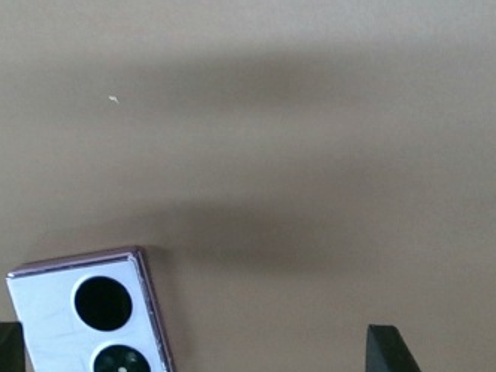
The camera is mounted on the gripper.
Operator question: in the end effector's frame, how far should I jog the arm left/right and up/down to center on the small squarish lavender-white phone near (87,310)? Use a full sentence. To center the small squarish lavender-white phone near (87,310) on the tool axis, the gripper moves 0.067 metres left and 0.051 metres down.
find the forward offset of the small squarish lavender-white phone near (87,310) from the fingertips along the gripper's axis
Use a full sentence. Along the tool axis, the small squarish lavender-white phone near (87,310) sits beyond the tool tip by 0.137 metres.
